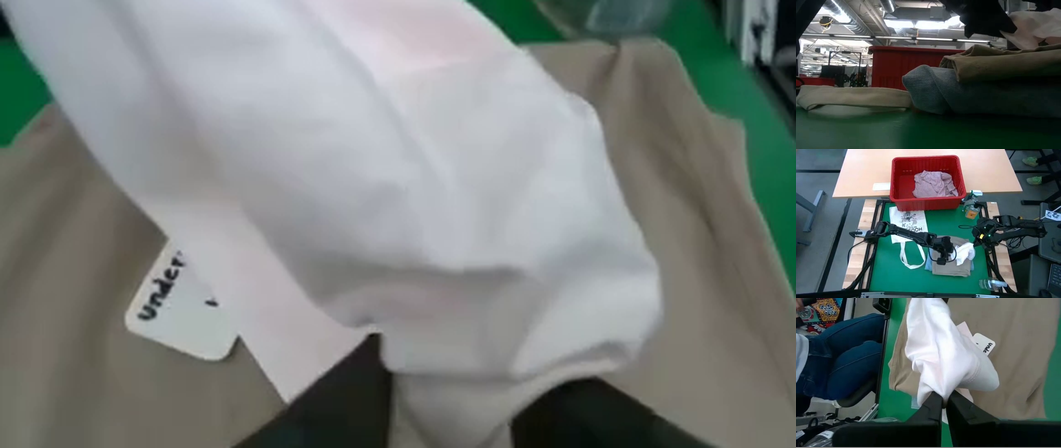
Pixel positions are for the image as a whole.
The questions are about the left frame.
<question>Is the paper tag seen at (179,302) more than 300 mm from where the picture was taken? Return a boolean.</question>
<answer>False</answer>
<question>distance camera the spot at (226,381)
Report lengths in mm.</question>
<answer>157 mm.</answer>
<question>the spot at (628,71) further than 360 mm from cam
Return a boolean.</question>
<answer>False</answer>
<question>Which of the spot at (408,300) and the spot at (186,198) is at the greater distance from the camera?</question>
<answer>The spot at (186,198).</answer>
